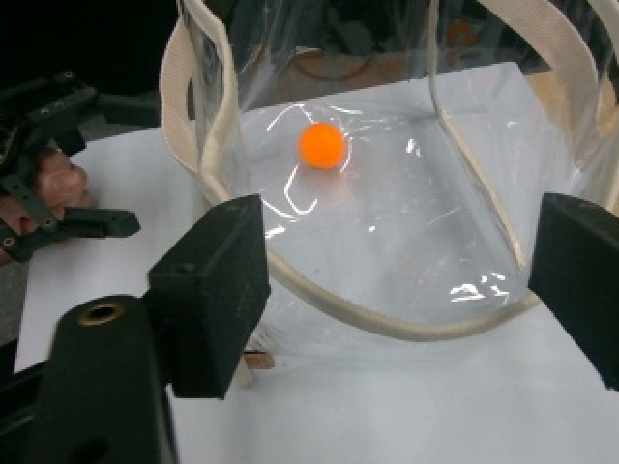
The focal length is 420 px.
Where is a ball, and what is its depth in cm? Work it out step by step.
Location: (322, 145)
Edges: (298, 146), (347, 146)
Span in the image = 347 - 298 = 49 px
True span: about 4.3 cm
Distance = focal length * true span / span in the image = 420 * 4.3 / 49 = 36.9 cm
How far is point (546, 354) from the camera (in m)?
0.310
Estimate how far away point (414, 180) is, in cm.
38.6
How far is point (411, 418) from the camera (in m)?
0.290
